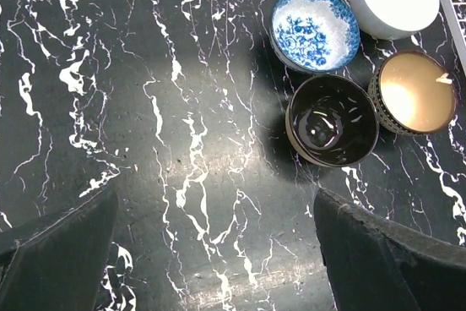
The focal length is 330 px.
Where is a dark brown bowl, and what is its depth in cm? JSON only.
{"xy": [332, 123], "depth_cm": 42.1}
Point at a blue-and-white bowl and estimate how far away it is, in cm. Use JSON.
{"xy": [315, 32], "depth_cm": 45.3}
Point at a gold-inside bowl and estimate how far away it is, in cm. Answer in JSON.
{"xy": [411, 90], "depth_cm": 44.7}
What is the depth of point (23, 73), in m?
0.384
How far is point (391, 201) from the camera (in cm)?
43.8
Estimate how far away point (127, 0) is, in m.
0.427
